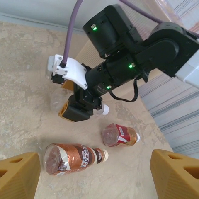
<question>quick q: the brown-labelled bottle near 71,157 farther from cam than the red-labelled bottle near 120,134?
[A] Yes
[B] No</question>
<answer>B</answer>
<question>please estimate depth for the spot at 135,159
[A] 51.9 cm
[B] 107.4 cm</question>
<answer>A</answer>
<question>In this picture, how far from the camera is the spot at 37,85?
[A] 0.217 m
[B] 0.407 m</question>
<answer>B</answer>
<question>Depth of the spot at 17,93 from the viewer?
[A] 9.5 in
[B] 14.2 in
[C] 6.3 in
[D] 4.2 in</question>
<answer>B</answer>
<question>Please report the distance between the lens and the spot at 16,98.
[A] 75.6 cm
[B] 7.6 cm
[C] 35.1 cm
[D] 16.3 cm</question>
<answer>C</answer>
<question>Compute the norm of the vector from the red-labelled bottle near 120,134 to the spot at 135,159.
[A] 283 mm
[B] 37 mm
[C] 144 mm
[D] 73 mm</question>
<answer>C</answer>
